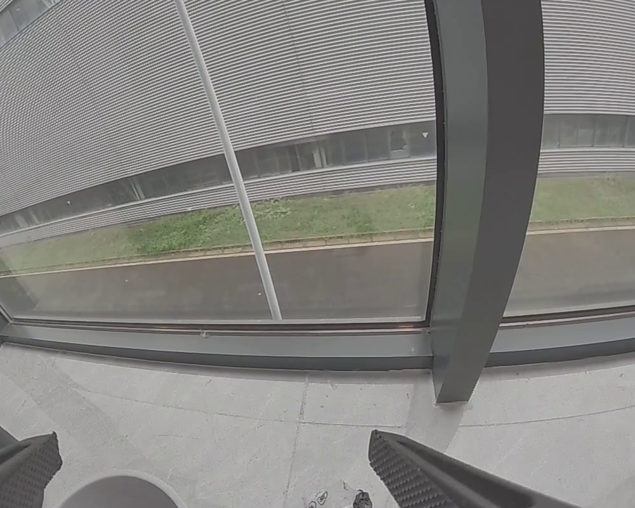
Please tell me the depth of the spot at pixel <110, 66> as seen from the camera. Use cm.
42.3 cm
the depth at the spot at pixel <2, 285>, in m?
0.757 m
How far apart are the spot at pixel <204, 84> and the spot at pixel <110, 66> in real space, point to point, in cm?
16.7 cm
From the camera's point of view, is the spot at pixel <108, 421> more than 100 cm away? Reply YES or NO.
NO
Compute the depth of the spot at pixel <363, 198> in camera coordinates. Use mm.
560 mm
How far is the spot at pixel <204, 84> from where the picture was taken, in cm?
45.2 cm
